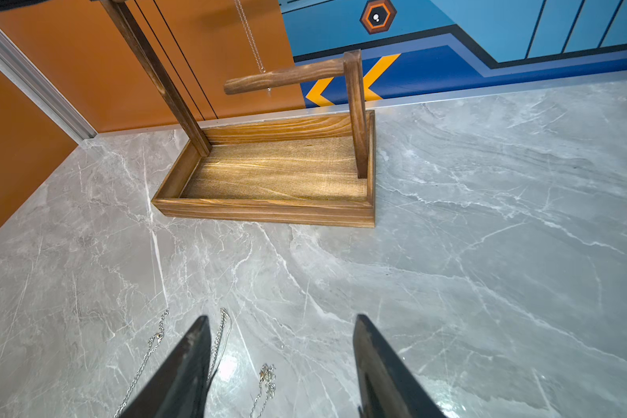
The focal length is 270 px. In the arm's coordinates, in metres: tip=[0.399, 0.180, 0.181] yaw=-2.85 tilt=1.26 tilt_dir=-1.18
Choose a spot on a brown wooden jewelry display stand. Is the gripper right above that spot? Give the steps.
Brown wooden jewelry display stand: at (291, 170)
Spot straight below the gripper: (348, 401)
Offset right in the picture ≈ -0.039 m
Offset up in the picture ≈ 0.251 m
Picture right, in the arm's axes = (cos(yaw), sin(yaw)) = (cos(-2.85), sin(-2.85)) = (-0.958, -0.287)
Picture up, in the arm's axes = (-sin(yaw), cos(yaw)) = (0.287, -0.958)
Move = offset right * picture right + offset up * picture up = -0.039 * (-0.958, -0.287) + 0.251 * (0.287, -0.958) = (0.109, -0.229) m
Goal = tip + move = (0.399, 0.180) + (0.109, -0.229) = (0.508, -0.049) m
Length of the move = sqrt(0.109^2 + (-0.229)^2) = 0.254 m
Lined up (within 0.02 m)? 0.254 >= 0.02, so no
